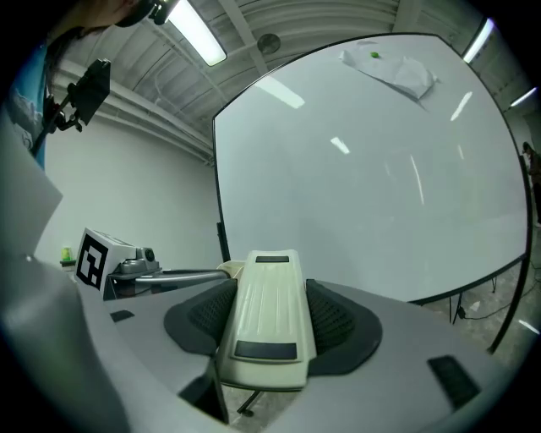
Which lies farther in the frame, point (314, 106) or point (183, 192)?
point (183, 192)

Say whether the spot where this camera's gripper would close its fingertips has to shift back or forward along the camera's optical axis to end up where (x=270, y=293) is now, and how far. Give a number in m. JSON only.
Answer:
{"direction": "back", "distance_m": 0.022}

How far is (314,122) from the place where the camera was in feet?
1.034

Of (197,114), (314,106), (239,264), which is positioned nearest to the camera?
(314,106)

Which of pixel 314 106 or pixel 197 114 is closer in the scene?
pixel 314 106

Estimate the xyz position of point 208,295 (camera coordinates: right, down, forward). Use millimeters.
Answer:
(-36, 47, 63)

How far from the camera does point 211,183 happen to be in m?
2.511

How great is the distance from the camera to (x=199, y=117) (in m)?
1.565

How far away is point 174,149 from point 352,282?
2.607 meters

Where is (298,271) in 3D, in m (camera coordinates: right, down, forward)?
(0.023, 0.047, 0.102)

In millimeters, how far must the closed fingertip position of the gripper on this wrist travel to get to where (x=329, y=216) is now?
262

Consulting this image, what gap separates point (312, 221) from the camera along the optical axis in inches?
13.19

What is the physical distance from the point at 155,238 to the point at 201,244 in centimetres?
79.2

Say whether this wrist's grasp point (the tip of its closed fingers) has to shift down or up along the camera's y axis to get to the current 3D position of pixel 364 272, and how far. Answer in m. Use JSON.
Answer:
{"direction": "down", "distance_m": 0.092}

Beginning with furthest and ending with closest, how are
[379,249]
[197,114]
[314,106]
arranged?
[197,114] → [314,106] → [379,249]

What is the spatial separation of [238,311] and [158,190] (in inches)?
80.29

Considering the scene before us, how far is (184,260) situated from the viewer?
160.6 centimetres

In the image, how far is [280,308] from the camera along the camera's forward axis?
0.245 ft

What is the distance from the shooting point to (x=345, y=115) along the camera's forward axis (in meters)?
0.268

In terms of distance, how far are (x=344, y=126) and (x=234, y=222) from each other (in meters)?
0.483

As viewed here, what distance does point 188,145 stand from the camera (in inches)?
70.66

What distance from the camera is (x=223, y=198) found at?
0.524m

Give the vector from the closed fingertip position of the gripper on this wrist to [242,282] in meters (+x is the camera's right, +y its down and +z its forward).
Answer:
(-0.016, 0.000, -0.014)

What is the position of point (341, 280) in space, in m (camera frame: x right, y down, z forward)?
(0.186, 0.173, 0.295)

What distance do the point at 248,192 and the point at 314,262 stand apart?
31.7 cm

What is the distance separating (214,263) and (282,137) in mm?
2379

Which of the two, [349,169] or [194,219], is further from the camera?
[194,219]
